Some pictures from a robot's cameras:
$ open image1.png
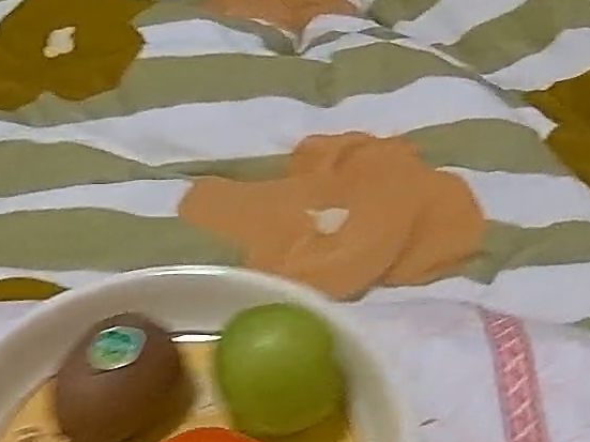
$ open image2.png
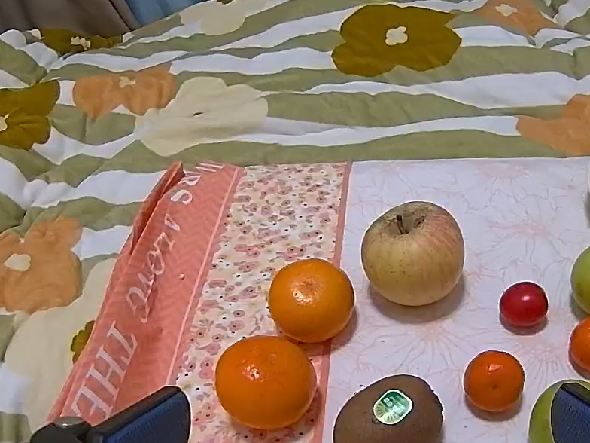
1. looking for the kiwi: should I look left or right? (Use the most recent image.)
Right.
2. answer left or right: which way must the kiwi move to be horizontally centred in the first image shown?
Right.
